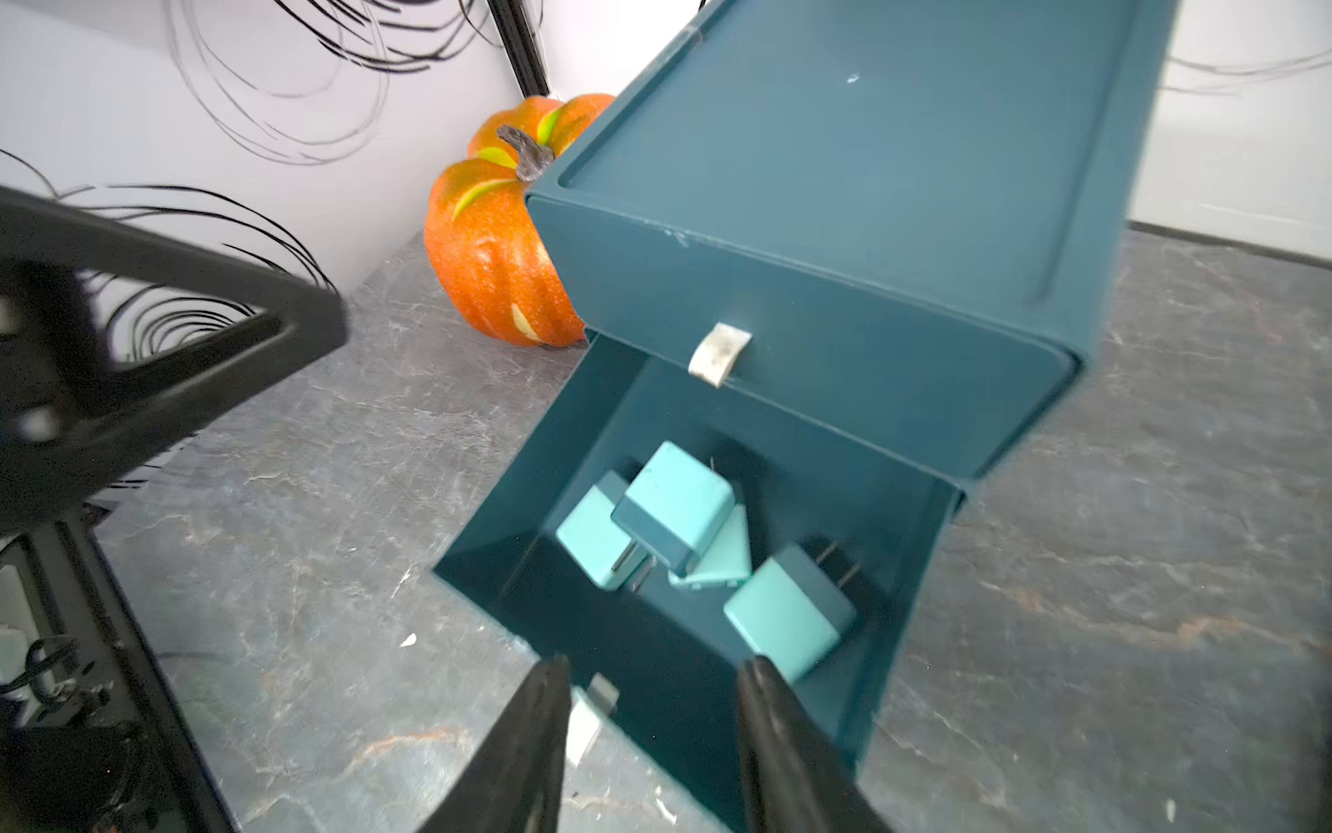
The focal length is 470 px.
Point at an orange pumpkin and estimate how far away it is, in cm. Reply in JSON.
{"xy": [492, 264], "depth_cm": 35.6}
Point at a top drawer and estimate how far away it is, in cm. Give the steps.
Pixel: (853, 180)
Edges: (591, 128), (1114, 253)
Span in the image = √((1114 - 591)² + (253 - 128)²) = 538 px
Real span ≈ 17.6 cm
Depth = focal length · real span / span in the image = 470 · 17.6 / 538 = 15.4 cm
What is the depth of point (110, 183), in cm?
42.7
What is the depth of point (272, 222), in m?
0.534
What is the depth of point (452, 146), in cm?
66.1
